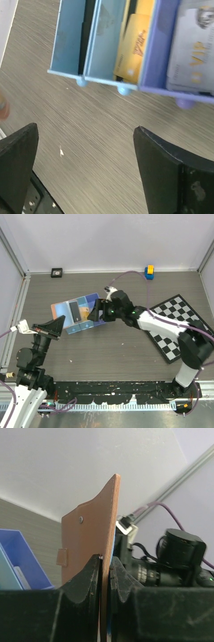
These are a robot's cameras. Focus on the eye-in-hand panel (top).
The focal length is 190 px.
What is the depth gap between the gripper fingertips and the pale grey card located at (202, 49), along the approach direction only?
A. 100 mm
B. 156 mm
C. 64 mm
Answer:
A
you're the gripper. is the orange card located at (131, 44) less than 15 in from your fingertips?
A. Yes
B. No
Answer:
A
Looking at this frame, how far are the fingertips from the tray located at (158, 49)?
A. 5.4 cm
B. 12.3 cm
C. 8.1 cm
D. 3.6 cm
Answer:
B
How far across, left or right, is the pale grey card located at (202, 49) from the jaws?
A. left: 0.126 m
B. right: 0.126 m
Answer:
B
